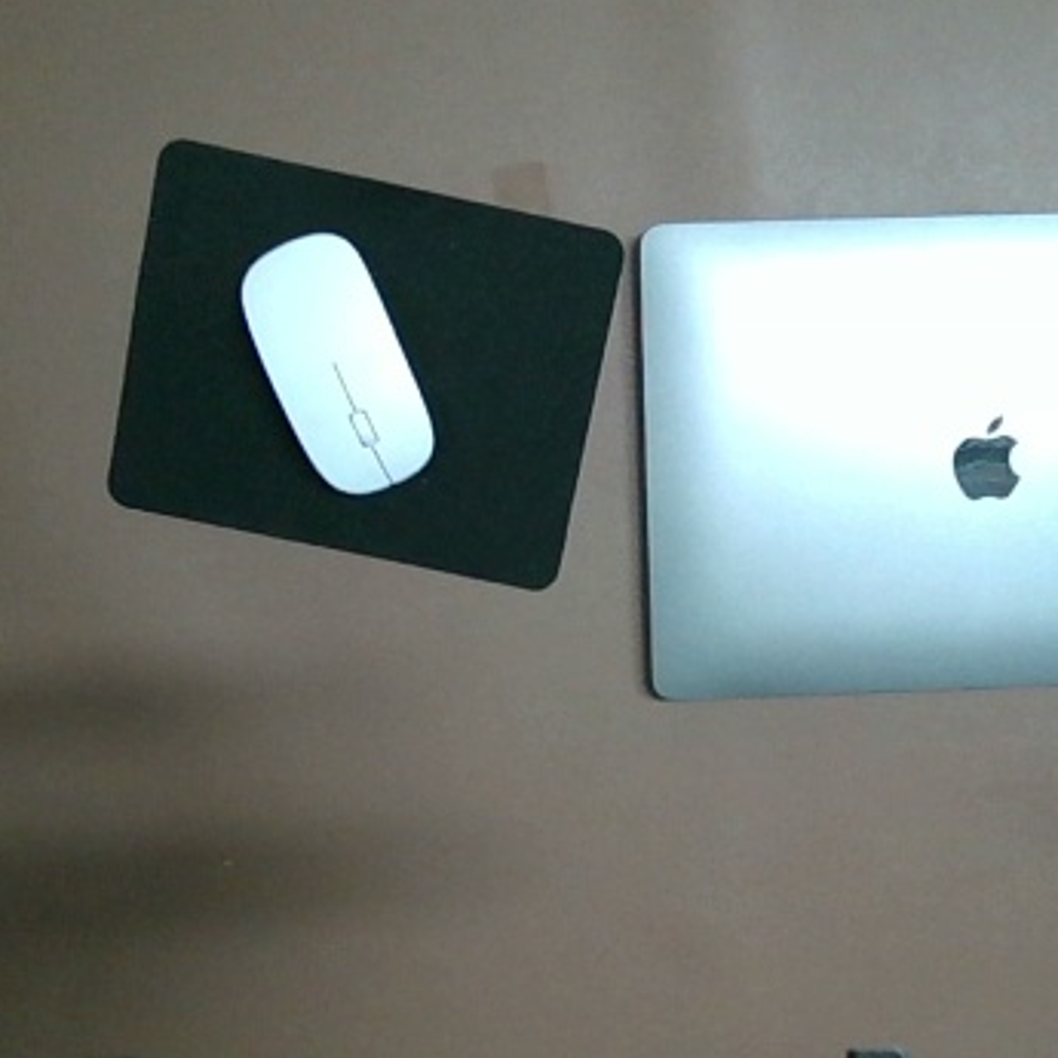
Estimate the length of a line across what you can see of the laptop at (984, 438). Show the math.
Actual span ≈ 20.9 cm
Edge pixels: (979, 216), (991, 685)
Span in pixels = √((991 − 979)² + (685 − 216)²) = 469 px
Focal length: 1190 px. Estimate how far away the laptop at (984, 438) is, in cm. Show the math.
Depth = focal length × actual span / span in pixels = 1190 × 20.9 / 469 = 53.0 cm
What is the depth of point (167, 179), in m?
0.514
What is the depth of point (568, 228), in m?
0.520
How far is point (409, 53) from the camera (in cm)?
50.8
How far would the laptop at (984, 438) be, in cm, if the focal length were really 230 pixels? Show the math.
Depth = focal length × actual span / span in pixels = 230 × 20.9 / 469 = 10.2 cm
